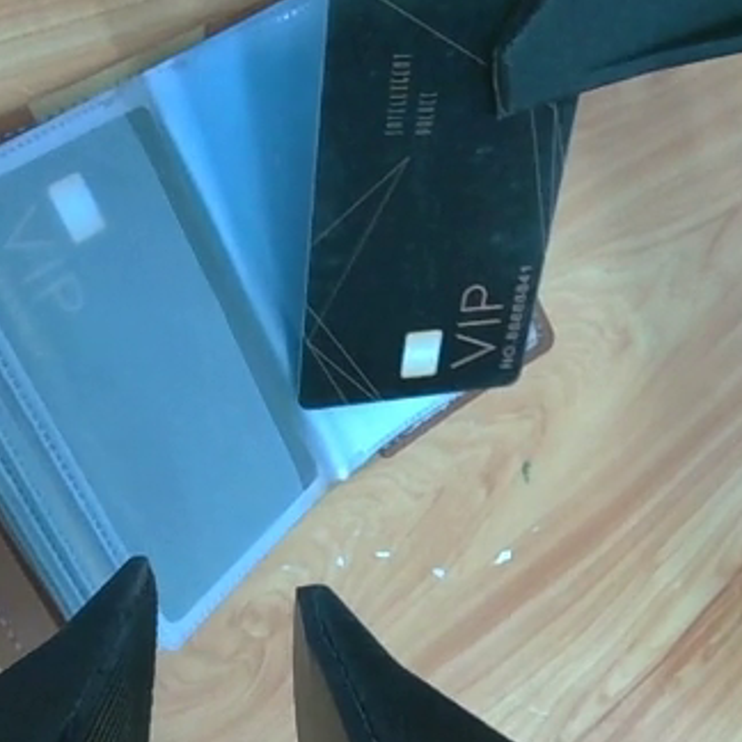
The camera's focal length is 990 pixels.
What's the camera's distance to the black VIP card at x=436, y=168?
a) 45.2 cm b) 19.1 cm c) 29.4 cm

b)

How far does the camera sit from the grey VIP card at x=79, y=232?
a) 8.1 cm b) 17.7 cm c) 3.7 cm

b)

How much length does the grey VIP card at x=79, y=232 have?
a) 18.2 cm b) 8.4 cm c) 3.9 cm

b)

